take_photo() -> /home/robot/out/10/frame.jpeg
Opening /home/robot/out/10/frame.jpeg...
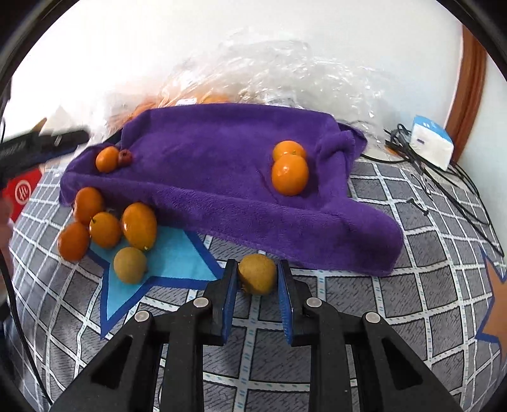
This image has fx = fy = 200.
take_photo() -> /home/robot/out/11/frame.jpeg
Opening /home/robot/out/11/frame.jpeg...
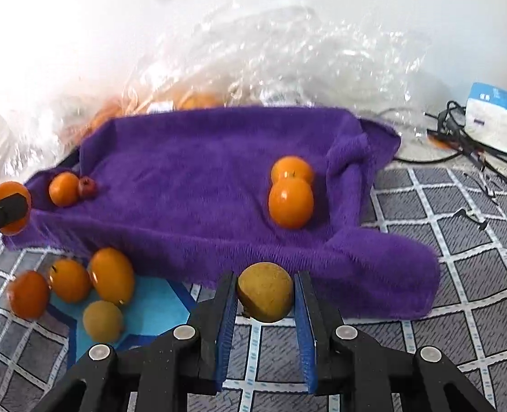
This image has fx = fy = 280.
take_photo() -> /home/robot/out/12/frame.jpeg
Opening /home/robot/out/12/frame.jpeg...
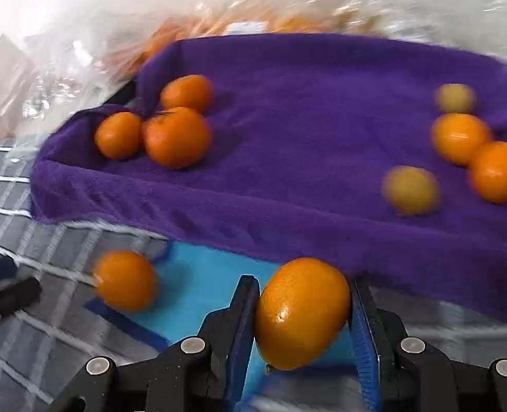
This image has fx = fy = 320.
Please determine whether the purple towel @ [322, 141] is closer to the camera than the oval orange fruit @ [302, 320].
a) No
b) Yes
a
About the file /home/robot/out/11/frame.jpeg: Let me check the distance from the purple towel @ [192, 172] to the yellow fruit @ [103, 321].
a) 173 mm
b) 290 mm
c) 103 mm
a
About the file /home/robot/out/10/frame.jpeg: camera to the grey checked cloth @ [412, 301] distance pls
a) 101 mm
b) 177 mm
a
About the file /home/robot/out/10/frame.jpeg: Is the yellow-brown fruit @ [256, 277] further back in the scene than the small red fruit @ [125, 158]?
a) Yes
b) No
b
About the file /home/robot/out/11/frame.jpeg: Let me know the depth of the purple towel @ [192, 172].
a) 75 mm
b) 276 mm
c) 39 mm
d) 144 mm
b
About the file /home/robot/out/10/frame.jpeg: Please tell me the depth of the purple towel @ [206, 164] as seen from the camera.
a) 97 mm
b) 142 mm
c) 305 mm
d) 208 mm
d
